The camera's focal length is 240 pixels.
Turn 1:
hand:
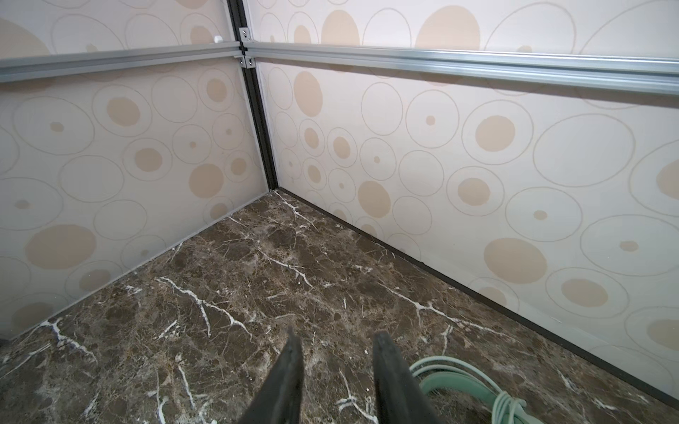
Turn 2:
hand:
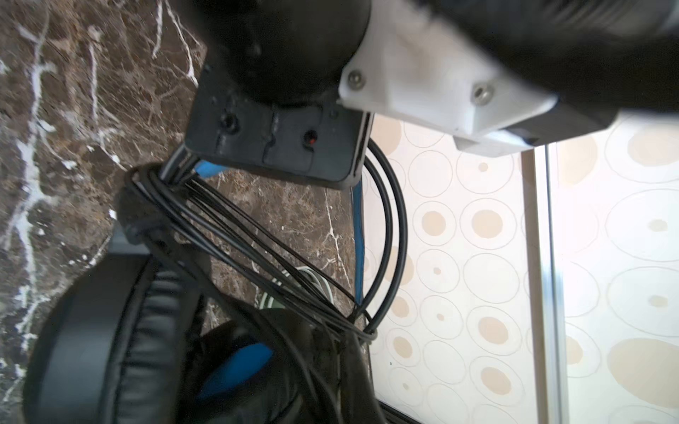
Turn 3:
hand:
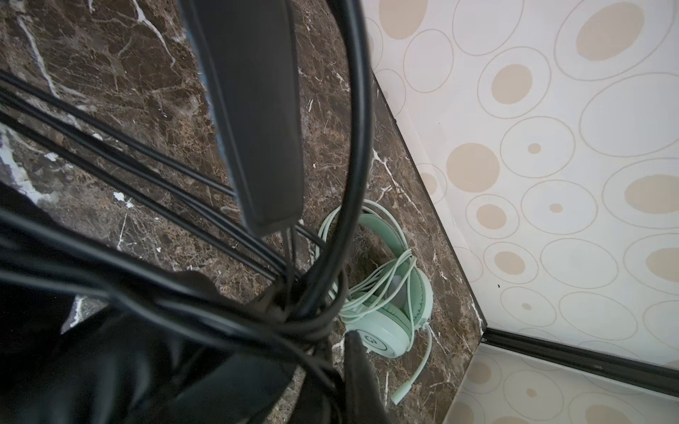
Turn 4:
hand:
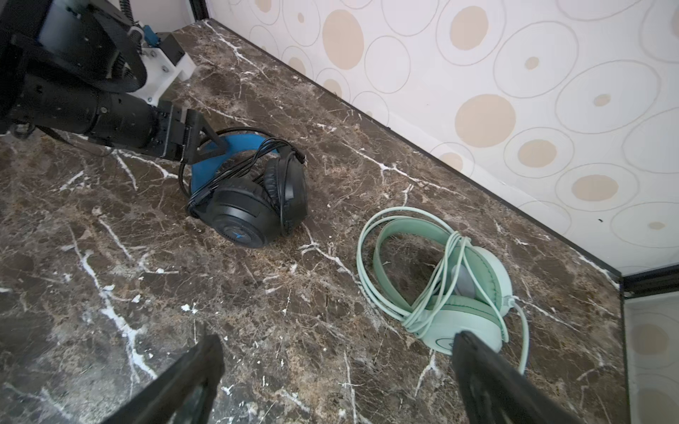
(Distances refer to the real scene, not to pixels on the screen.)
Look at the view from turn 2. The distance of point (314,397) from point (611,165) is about 55.5 centimeters.
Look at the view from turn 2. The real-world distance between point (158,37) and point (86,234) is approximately 25.9 centimeters.
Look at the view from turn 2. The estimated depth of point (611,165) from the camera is 38.0 centimeters.
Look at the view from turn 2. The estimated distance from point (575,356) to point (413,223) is 37.2 centimeters.
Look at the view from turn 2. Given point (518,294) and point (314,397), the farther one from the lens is point (518,294).
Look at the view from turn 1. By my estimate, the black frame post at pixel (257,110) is 76.5 centimeters from the camera.
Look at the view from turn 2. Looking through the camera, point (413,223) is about 60.7 centimeters away.
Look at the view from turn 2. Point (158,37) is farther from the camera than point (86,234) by 5.9 centimeters.
